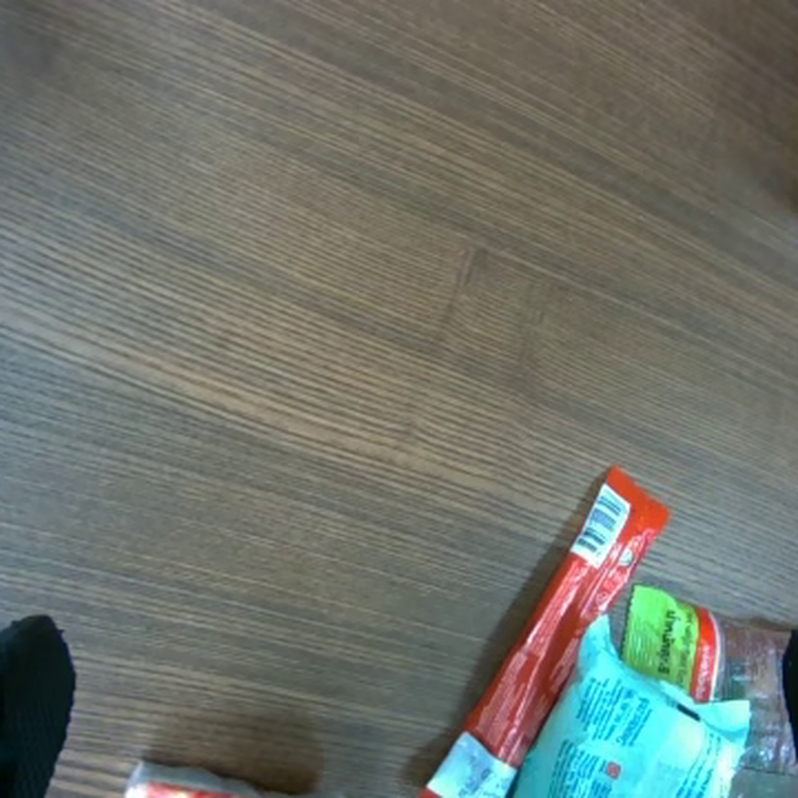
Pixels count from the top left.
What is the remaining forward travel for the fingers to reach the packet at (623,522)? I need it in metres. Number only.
0.183
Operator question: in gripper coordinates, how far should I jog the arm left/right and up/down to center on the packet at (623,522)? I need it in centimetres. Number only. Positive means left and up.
(-8.3, -10.9)
